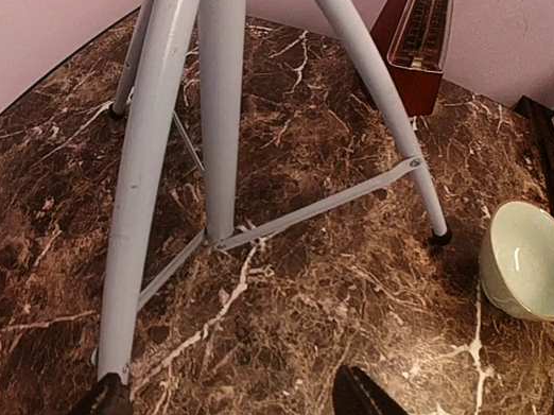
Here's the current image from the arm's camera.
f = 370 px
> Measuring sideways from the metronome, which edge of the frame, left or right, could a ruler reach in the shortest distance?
right
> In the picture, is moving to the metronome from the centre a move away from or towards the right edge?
towards
